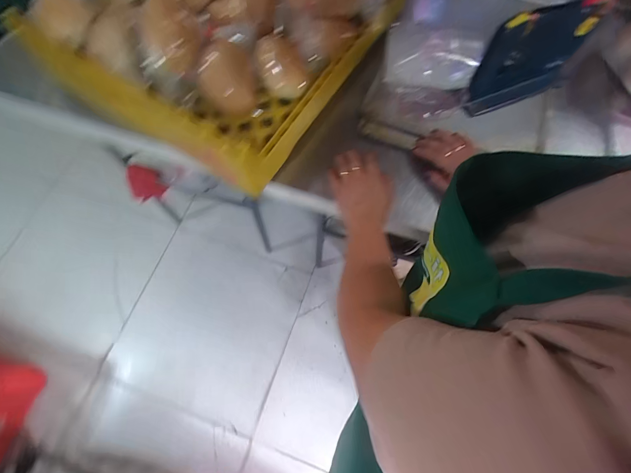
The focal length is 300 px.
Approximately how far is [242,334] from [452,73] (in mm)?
1006

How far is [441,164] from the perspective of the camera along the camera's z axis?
0.516 meters

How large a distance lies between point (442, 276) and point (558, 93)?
0.560m

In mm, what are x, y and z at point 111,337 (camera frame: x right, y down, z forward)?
(-799, 397, 1194)

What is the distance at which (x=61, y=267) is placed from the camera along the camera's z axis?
119.4 cm

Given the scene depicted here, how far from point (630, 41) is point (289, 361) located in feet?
3.808

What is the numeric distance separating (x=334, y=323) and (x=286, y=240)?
393 millimetres

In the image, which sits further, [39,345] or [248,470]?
[39,345]

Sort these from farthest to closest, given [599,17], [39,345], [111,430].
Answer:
1. [39,345]
2. [111,430]
3. [599,17]

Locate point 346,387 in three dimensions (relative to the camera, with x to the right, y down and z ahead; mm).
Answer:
(108, 523, 1056)

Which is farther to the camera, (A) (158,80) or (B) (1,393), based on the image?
(B) (1,393)

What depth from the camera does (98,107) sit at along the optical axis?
524 millimetres

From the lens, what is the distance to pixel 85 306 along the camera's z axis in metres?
1.172

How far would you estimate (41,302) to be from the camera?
3.800 feet

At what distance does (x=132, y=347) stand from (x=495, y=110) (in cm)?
123.7

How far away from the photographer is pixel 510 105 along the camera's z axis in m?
0.571

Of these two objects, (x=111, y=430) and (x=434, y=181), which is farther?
(x=111, y=430)

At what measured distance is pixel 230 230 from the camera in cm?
119.0

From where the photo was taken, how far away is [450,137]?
0.550 m

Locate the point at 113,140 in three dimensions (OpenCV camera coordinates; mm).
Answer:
(-376, -178, 567)

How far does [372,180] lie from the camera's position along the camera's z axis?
0.486 m

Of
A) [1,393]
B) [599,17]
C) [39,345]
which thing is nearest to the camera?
[599,17]

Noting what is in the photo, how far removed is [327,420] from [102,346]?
0.892 m
